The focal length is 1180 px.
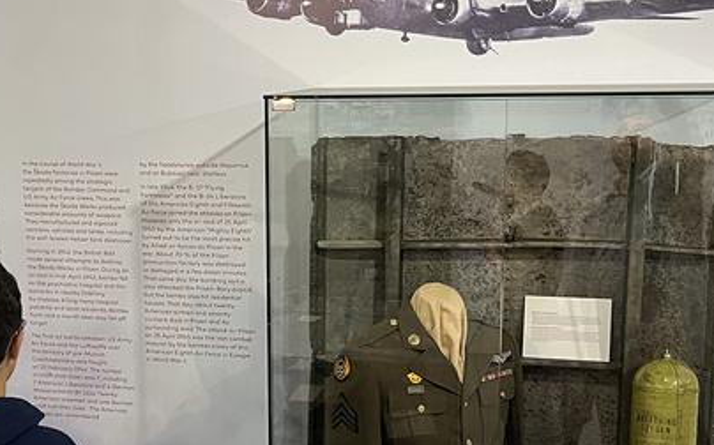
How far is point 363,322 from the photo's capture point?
2608mm

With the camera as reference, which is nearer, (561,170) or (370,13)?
(561,170)

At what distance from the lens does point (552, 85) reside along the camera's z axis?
2916 millimetres

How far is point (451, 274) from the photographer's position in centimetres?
258

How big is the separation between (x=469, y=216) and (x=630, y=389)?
50 centimetres

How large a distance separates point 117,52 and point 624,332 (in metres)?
1.52

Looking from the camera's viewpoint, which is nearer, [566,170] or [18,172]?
[566,170]

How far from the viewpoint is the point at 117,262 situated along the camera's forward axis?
3.23 m

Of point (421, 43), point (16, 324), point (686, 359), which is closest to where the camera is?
point (16, 324)

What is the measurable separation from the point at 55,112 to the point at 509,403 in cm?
150

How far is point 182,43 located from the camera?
3121 mm

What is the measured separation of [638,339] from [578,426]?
0.23 meters

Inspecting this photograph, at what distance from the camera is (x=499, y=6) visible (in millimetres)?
2939

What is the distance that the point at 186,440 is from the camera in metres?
3.25

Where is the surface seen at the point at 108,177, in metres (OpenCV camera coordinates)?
(-0.68, -0.12, 3.21)

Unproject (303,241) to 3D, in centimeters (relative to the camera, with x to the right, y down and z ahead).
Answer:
(-12, 4, 266)

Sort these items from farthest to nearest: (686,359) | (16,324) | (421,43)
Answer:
(421,43), (686,359), (16,324)

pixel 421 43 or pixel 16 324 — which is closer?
pixel 16 324

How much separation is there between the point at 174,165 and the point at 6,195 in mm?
512

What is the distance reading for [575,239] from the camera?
2.54 metres

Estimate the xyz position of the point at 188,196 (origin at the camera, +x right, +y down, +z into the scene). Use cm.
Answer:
(-46, -7, 317)

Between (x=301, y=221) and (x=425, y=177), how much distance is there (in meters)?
0.30

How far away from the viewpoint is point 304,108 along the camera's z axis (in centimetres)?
262
